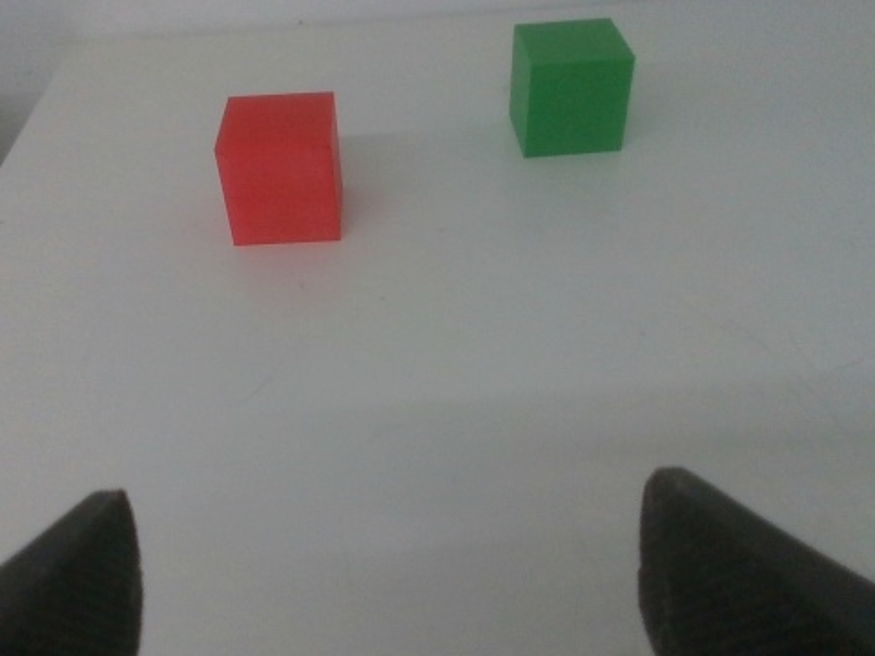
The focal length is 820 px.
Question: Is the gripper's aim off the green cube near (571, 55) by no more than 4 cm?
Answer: no

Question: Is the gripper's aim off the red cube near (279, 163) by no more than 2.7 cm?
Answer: no

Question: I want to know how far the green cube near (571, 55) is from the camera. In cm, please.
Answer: 39.8

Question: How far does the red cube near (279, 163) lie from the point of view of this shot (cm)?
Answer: 35.1

